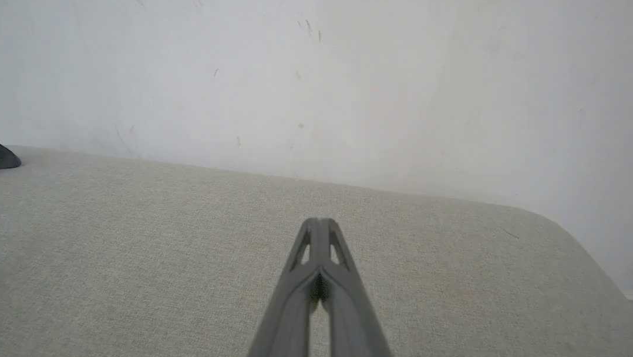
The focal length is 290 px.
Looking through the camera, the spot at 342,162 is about 22in away.
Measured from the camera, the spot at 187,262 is 11in away.
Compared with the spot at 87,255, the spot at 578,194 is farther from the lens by 10in.
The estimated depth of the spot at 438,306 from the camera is 10in.
